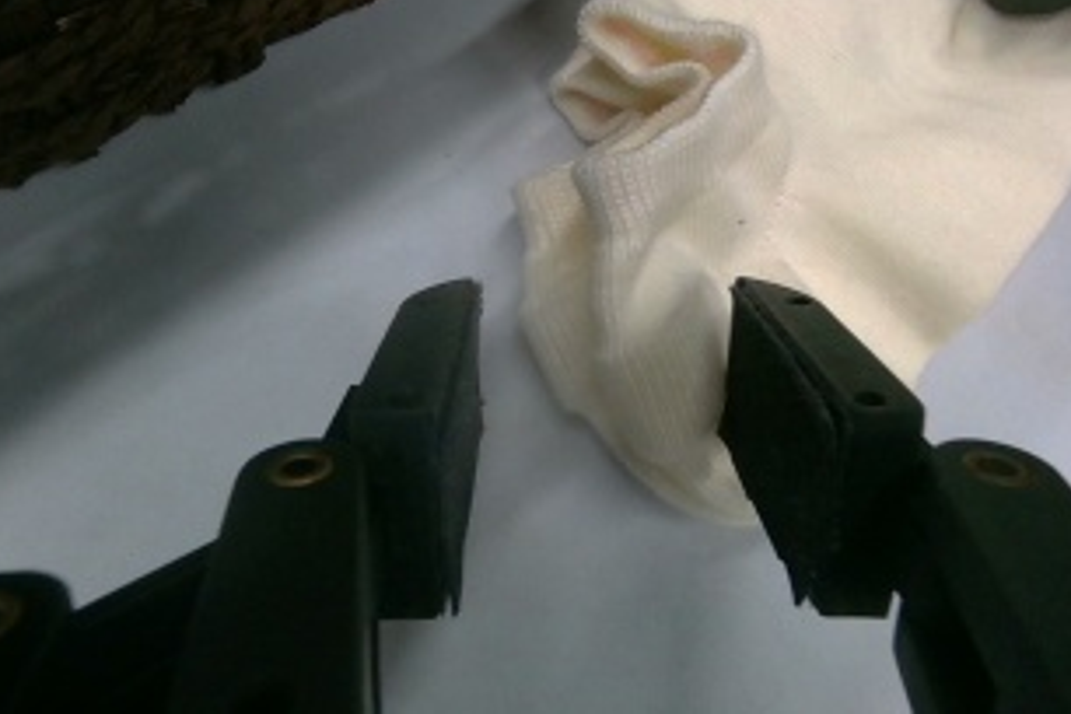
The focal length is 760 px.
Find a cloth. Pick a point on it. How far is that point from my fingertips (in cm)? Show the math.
Where the fingertips would meet: pixel (598, 344), depth ≈ 11.4 cm
Cloth: pixel (838, 127), depth ≈ 12.7 cm
Forward = object depth - fingertip depth = 12.7 - 11.4 = 1.3 cm
Right of the fingertips ≈ 4.1 cm
Down from the fingertips ≈ -3.5 cm
Straight-line distance = sqrt(forward^2 + right^2 + down^2) = sqrt(1.3^2 + 4.1^2 + (-3.5)^2) = 5.5 cm
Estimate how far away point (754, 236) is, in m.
0.109
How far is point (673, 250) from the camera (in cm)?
9.8
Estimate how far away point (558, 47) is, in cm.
14.3
